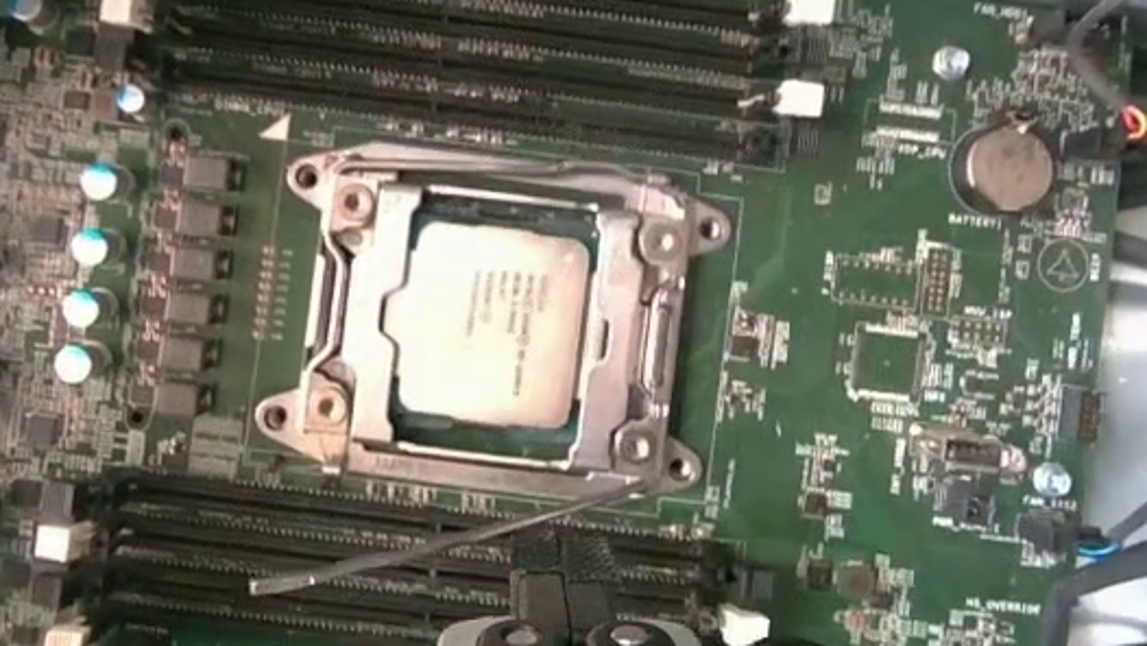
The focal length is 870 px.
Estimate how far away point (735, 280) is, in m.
0.20
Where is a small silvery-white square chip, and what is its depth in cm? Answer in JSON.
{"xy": [485, 313], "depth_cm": 19.5}
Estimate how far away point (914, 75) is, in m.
0.21
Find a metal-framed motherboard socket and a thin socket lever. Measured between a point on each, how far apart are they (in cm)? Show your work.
Metal-framed motherboard socket: at (653, 345), depth ≈ 19.7 cm
Thin socket lever: at (448, 542), depth ≈ 19.9 cm
Difference across the image ≈ 6.5 cm
Depth difference = 19.9 − 19.7 = 0.2 cm
Straight-line distance = √(difference across the image² + depth difference²) = √(6.5² + 0.2²) = 6.5 cm
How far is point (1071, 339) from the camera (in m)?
0.21
